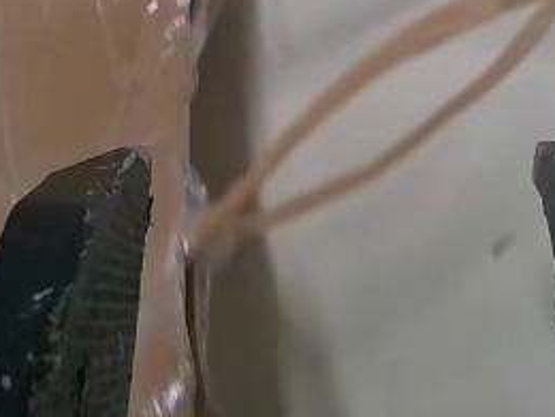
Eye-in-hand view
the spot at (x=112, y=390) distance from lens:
82 millimetres
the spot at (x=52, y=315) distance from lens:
69 millimetres
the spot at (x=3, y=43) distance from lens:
173 millimetres
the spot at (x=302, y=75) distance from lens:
201 millimetres
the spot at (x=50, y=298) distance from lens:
71 millimetres
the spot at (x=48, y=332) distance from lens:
68 millimetres
